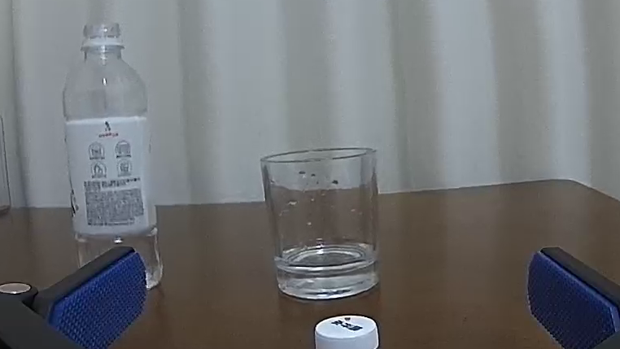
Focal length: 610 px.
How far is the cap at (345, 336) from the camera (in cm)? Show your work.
Physical span ≈ 2.9 cm
Endpoints: (315, 336), (378, 336)
Span in the image = 378 - 315 = 63 px
Distance = focal length * physical span / span in the image = 610 * 2.9 / 63 = 28.1 cm
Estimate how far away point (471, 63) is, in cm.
74.5
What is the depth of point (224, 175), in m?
0.741
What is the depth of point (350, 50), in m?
0.753
